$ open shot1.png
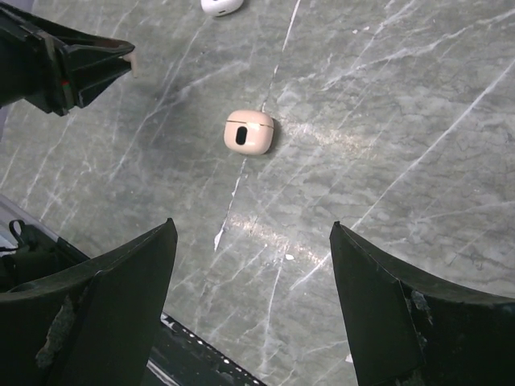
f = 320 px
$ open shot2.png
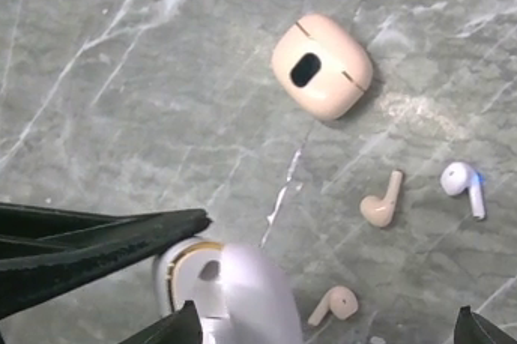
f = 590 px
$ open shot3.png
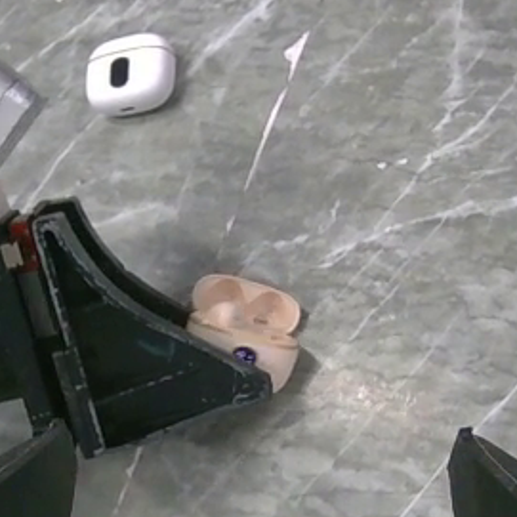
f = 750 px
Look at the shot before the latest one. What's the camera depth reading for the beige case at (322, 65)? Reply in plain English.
The depth at the beige case at (322, 65) is 30.5 centimeters.
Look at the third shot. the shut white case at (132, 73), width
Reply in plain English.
Edge to edge, the shut white case at (132, 73) spans 5.3 centimeters.
